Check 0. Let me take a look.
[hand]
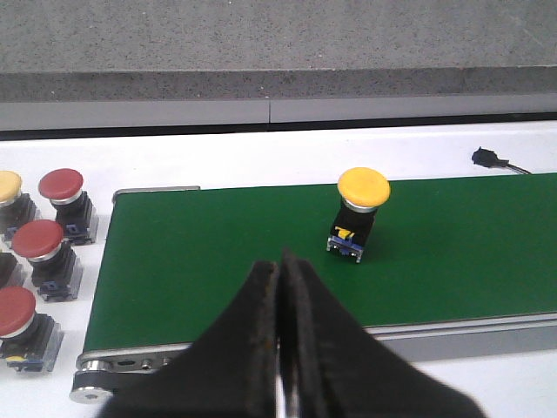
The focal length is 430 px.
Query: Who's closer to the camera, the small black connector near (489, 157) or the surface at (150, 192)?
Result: The surface at (150, 192)
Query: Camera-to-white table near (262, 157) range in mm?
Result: 544 mm
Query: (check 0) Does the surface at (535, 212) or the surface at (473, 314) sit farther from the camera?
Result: The surface at (535, 212)
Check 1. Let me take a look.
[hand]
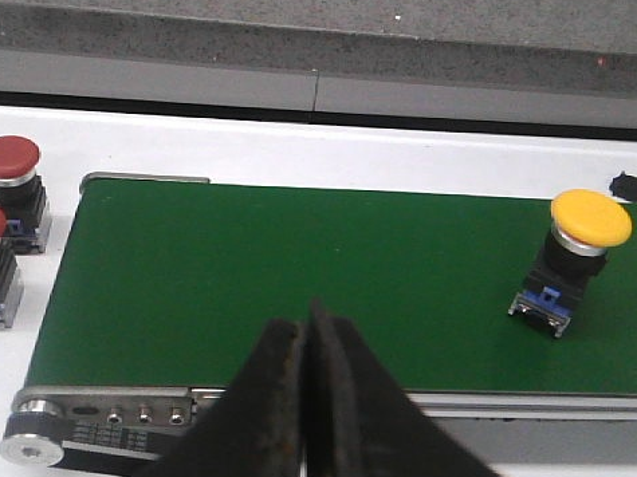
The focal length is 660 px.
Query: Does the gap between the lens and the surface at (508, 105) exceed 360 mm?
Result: Yes
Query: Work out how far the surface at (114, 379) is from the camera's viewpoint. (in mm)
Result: 316 mm
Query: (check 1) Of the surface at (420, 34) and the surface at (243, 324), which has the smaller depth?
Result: The surface at (243, 324)
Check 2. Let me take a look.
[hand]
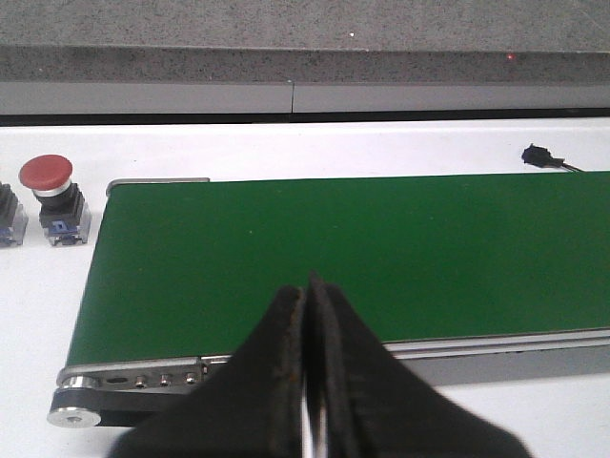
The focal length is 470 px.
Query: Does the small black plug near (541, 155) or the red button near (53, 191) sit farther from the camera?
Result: The small black plug
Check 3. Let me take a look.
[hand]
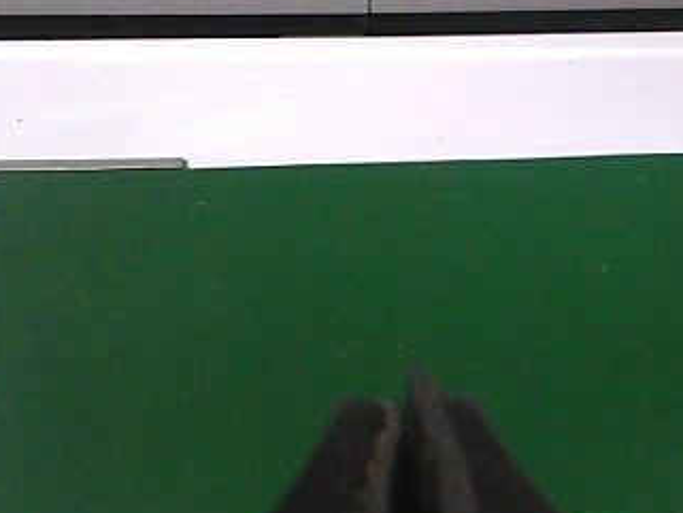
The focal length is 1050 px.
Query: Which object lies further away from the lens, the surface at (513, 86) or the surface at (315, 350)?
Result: The surface at (513, 86)
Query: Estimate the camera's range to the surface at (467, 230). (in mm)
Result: 371 mm
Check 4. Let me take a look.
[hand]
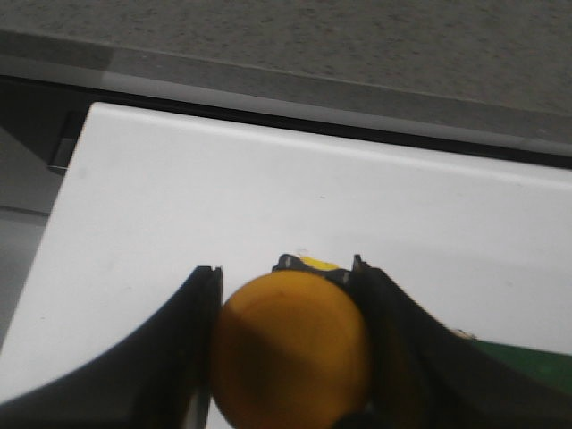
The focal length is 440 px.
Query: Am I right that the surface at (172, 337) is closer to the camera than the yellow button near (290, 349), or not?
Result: Yes
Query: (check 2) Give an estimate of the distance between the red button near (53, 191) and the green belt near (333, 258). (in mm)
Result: 222 mm
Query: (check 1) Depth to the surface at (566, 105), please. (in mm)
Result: 612 mm
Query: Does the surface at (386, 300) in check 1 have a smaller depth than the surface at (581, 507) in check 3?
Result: No
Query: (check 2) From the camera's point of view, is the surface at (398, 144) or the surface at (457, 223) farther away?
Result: The surface at (398, 144)
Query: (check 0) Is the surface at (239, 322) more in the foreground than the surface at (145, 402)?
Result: No
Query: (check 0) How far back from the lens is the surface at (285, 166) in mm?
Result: 535 mm
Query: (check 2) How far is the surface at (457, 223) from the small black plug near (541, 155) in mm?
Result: 230 mm
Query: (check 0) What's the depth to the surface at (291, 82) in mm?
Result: 525 mm
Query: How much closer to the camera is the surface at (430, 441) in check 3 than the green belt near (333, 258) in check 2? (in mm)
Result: 241 mm
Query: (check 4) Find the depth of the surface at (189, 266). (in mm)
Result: 383 mm
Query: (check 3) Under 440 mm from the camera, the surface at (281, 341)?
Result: Yes
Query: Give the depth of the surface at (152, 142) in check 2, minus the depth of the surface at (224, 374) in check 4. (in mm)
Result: 417 mm
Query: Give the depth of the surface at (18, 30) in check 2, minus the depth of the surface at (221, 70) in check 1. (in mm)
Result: -89 mm
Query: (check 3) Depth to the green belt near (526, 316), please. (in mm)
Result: 345 mm
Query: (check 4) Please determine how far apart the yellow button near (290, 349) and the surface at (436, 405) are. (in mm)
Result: 46 mm
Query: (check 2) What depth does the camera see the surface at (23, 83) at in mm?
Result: 487 mm
